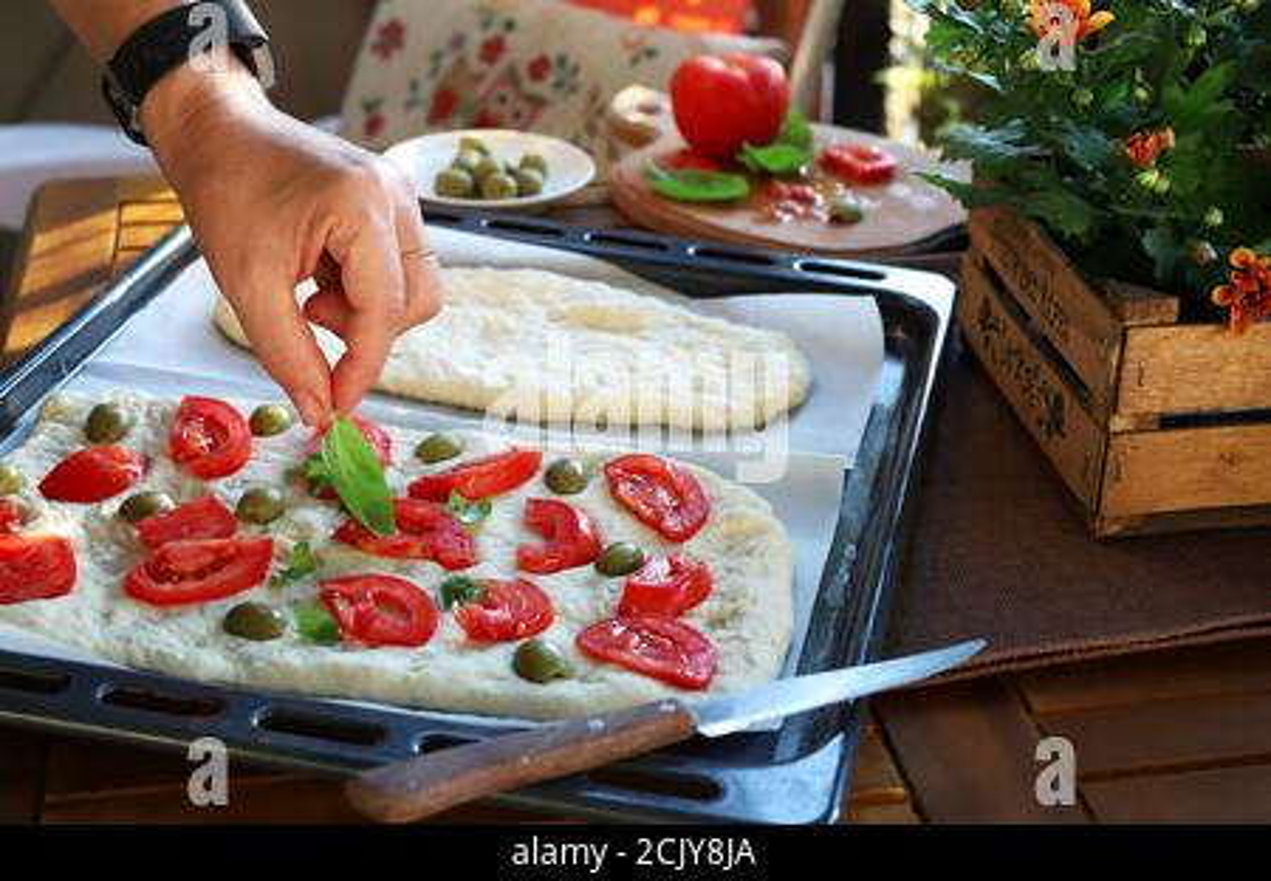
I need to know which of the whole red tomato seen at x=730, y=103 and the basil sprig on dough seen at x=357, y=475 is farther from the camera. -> the whole red tomato
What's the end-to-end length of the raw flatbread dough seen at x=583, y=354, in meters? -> 0.28 m
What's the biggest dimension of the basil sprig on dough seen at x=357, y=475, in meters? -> 0.05 m
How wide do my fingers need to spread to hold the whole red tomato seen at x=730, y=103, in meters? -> 0.06 m
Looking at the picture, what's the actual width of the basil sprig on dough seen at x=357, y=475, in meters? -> 0.02 m
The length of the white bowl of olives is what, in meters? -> 0.11 m
